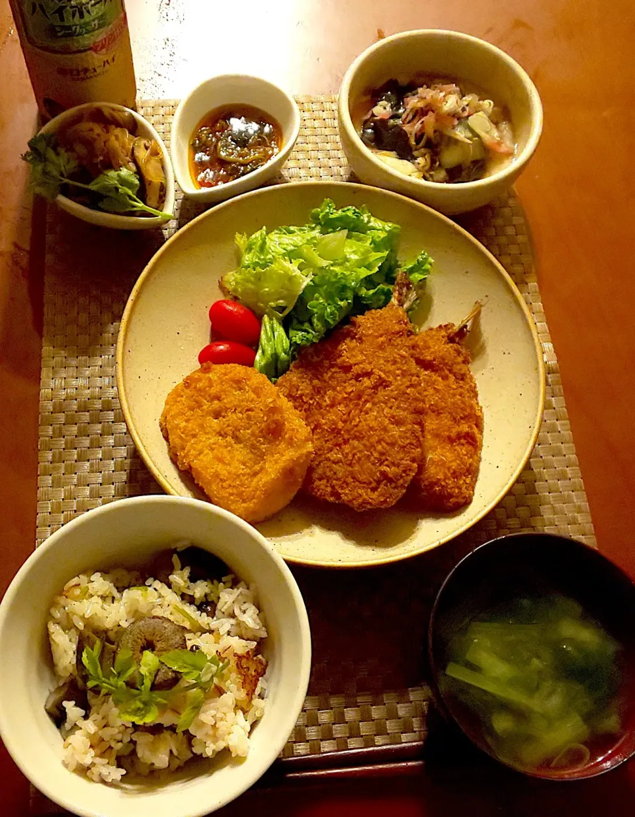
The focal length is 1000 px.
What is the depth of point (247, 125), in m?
0.662
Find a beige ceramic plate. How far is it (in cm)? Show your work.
Position in the image: (450, 299)
Endpoints: (130, 299), (538, 423)
Span in the image = √((538 − 130)² + (423 − 299)²) = 426 px
Physical span ≈ 25.1 cm
Distance = focal length × physical span / span in the image = 1000 × 25.1 / 426 = 58.9 cm
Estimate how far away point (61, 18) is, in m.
0.560
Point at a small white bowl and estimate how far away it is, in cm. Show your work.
Position in the image: (456, 68)
Endpoints: (342, 87), (541, 131)
Span in the image = √((541 − 342)² + (131 − 87)²) = 204 px
Physical span ≈ 13.3 cm
Distance = focal length × physical span / span in the image = 1000 × 13.3 / 204 = 65.2 cm
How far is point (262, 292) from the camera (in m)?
0.597
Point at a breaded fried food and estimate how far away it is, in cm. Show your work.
Position in the image: (360, 410)
Endpoints: (359, 510), (362, 315)
Span in the image = √((362 − 359)² + (510 − 315)²) = 195 px
Physical span ≈ 10.8 cm
Distance = focal length × physical span / span in the image = 1000 × 10.8 / 195 = 55.4 cm
